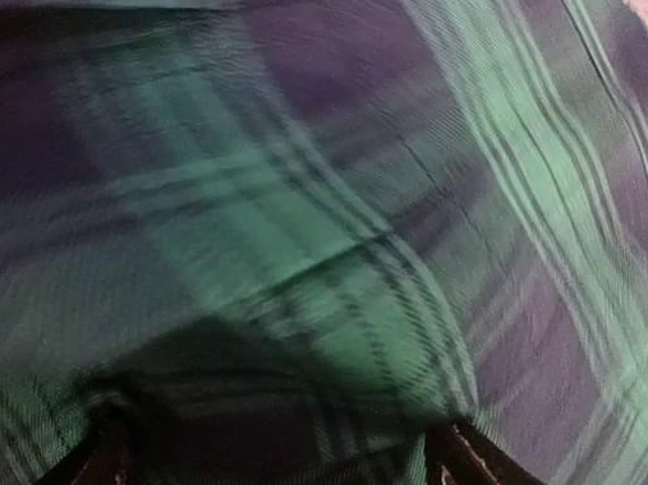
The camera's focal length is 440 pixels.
> Operator question: is the tartan at pixel (x=326, y=169) to the gripper's left in this view?
No.
> how far do the fingers have to go forward to get to the tartan at pixel (x=326, y=169)
[m] Round it. Just the number.
0.04
> how far is the tartan at pixel (x=326, y=169) off the gripper line vertically in the hand cam
[m] Round it.
0.05 up
